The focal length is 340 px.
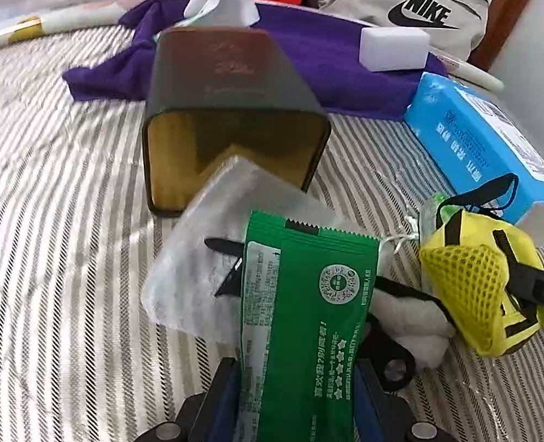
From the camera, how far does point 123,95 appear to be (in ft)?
0.739

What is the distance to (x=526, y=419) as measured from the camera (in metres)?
0.125

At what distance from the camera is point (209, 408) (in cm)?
8.0

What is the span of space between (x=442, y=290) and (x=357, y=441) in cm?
7.7

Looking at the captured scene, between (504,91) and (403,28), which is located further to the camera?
(504,91)

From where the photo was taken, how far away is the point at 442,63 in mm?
370

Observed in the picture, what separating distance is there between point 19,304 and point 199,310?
8.6 centimetres

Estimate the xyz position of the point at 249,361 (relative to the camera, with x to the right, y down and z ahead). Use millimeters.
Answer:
(-8, 47, 106)

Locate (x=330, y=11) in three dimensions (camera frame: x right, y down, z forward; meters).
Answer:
(0.085, -0.344, 0.463)

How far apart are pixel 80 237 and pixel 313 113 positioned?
121mm

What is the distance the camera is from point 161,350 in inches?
4.76

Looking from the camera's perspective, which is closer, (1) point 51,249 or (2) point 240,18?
(1) point 51,249

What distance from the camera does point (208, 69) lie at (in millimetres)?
146

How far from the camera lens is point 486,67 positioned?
0.654 m

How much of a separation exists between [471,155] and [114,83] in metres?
0.262

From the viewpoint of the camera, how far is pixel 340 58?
0.362 meters

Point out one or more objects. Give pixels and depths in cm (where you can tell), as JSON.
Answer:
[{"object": "white sponge block", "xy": [393, 49], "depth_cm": 33.2}, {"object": "purple cloth", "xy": [300, 61]}, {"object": "green sachet", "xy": [300, 361], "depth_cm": 10.6}, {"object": "dark box", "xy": [234, 120], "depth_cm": 13.0}, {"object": "white gauzy pouch", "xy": [202, 242], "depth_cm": 14.9}]

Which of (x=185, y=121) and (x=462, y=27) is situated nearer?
(x=185, y=121)
